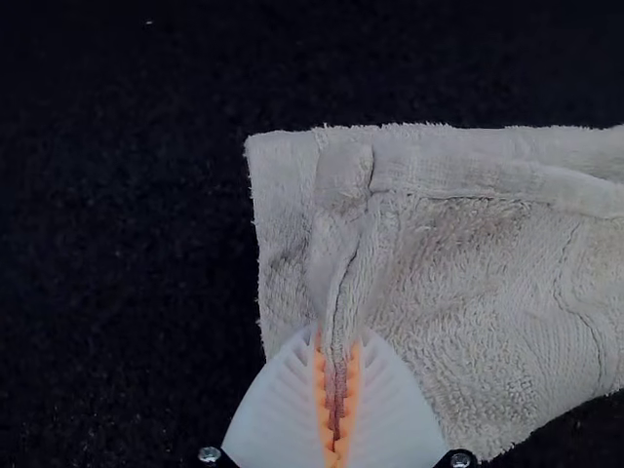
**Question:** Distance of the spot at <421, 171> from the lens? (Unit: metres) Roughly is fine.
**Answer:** Maybe 0.14 metres.

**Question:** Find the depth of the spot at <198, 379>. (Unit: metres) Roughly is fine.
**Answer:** The camera is 0.16 metres from the spot at <198, 379>.

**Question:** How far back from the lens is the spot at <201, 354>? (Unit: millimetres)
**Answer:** Maybe 166 millimetres.

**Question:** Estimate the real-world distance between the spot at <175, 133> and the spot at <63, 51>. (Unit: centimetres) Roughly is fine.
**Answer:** Best guess: 7 centimetres.

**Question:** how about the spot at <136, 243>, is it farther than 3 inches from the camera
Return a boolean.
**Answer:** true

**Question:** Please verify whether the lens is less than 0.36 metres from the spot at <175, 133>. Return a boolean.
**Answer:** true

